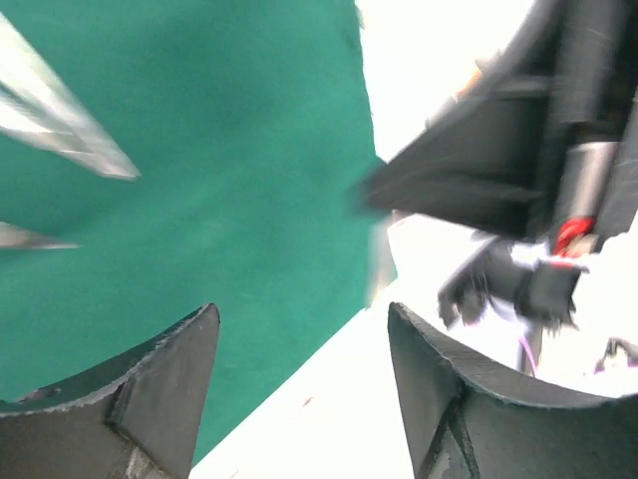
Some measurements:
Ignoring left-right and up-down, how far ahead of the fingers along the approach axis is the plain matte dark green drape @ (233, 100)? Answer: 5.3 inches in the pointing direction.
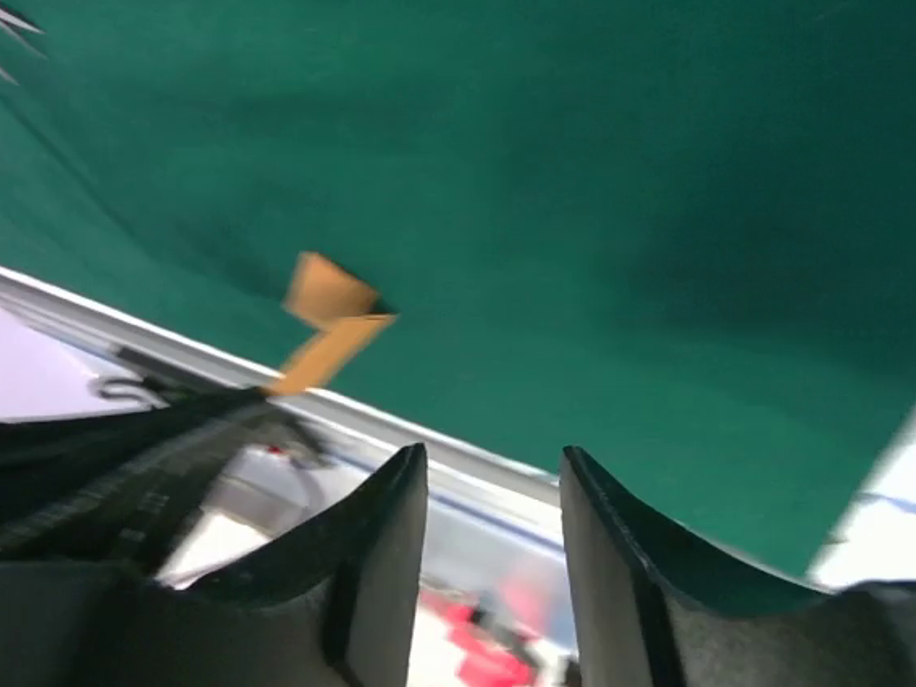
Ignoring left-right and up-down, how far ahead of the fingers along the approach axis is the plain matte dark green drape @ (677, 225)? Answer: 0.8 inches in the pointing direction.
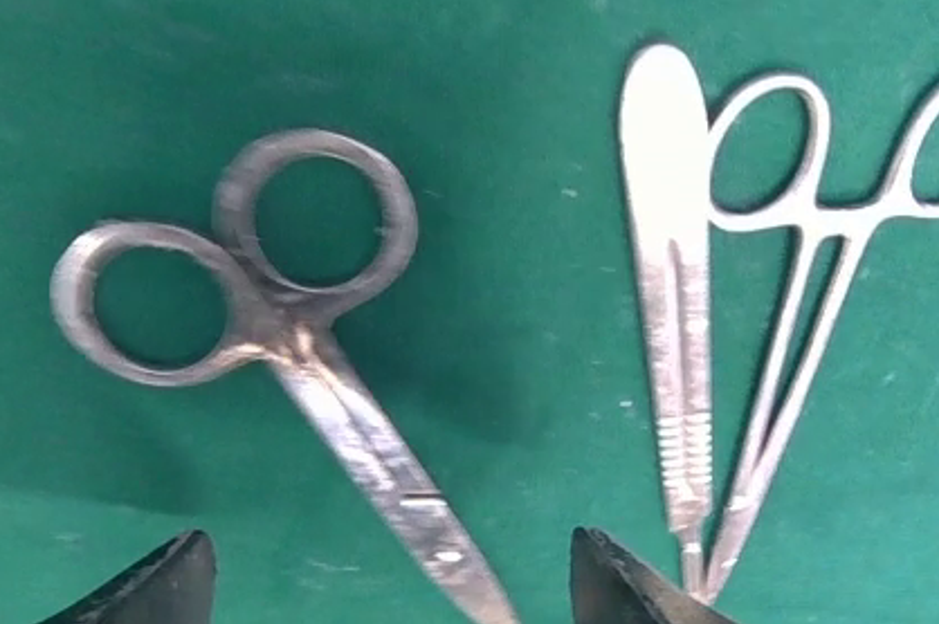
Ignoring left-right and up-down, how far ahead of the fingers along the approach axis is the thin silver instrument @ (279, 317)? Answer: 0.8 inches in the pointing direction.
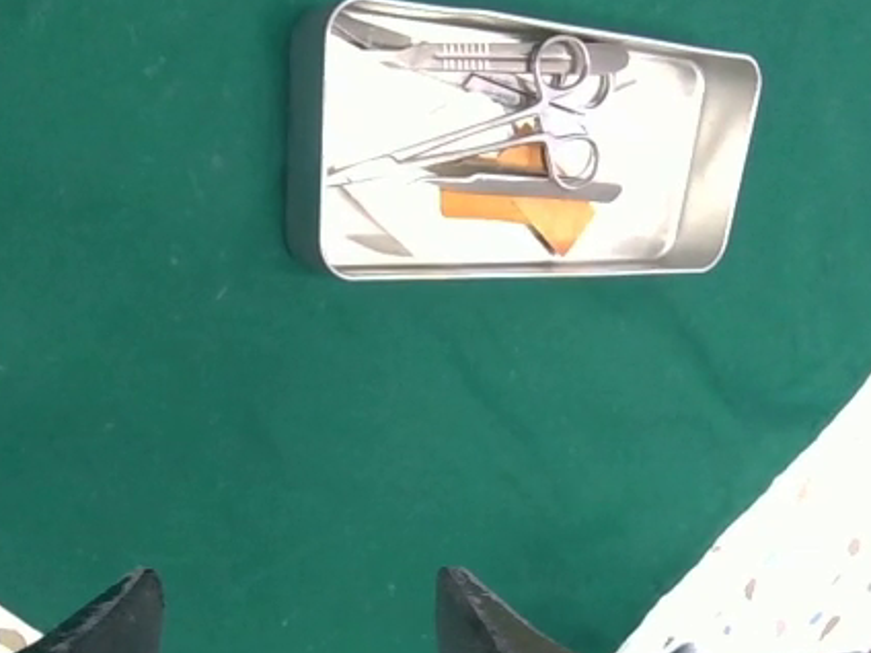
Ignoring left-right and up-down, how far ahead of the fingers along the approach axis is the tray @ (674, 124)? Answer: 10.0 inches in the pointing direction.
